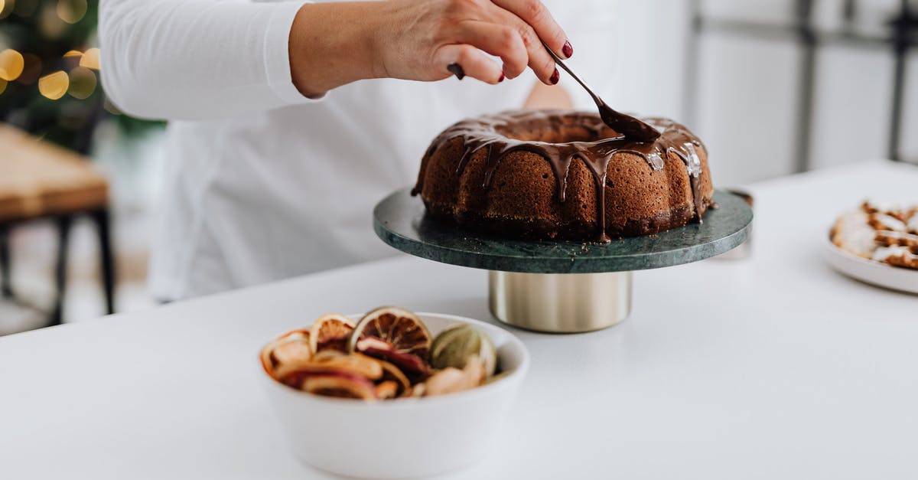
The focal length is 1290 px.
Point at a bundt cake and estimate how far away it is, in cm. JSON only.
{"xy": [564, 177], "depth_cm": 96.7}
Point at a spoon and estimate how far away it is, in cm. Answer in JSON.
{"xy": [612, 115], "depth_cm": 101.7}
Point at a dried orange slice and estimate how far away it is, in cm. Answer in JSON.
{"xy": [393, 331], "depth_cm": 87.3}
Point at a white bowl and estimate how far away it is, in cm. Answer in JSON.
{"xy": [401, 420], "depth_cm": 77.5}
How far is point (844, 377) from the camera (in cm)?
94.7
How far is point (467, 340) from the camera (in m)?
0.831
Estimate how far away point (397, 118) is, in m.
1.311
